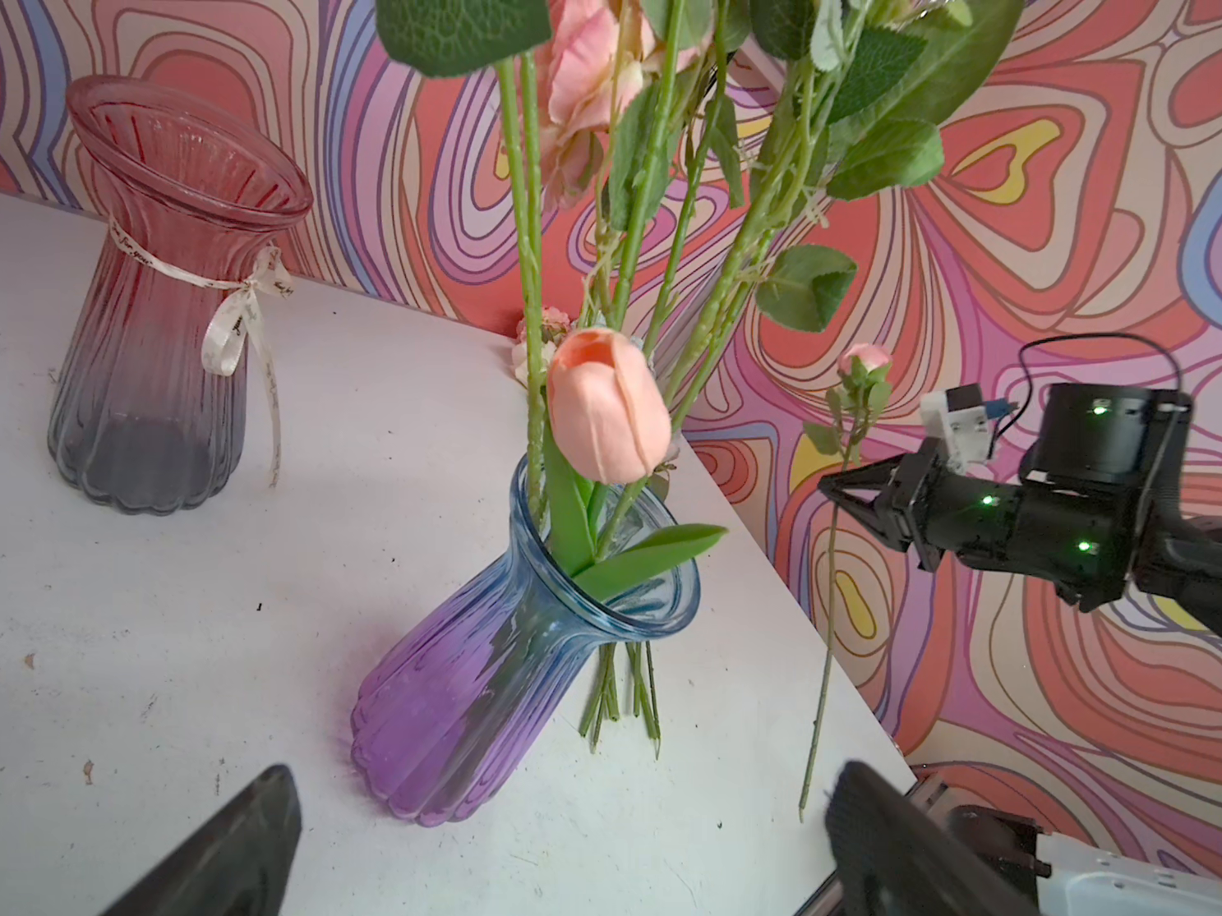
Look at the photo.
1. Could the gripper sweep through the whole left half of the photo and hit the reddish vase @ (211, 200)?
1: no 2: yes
2
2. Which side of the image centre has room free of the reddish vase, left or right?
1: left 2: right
2
